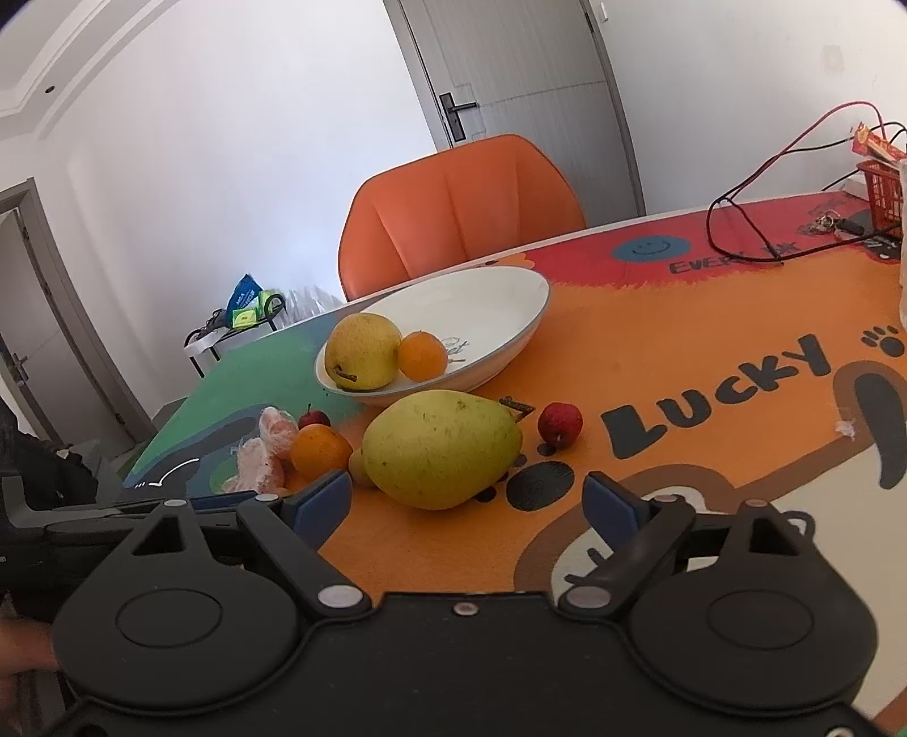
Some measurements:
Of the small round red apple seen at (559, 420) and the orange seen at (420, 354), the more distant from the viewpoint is the orange.
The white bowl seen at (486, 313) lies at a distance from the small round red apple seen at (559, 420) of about 18 cm.
